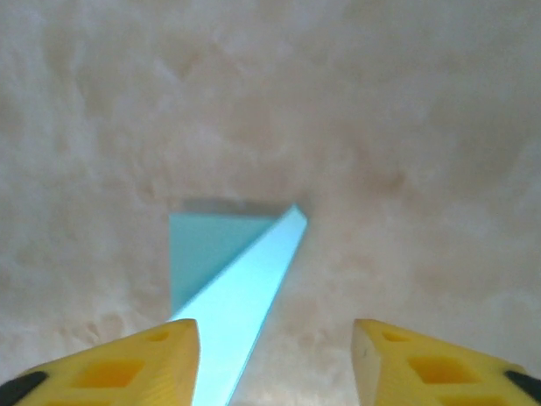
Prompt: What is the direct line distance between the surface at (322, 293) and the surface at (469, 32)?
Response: 136 mm

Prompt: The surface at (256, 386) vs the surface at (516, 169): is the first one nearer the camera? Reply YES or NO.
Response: NO

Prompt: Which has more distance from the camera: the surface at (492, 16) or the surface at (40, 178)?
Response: the surface at (40, 178)

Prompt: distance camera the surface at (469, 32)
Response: 145 mm

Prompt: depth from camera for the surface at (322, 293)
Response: 175 mm

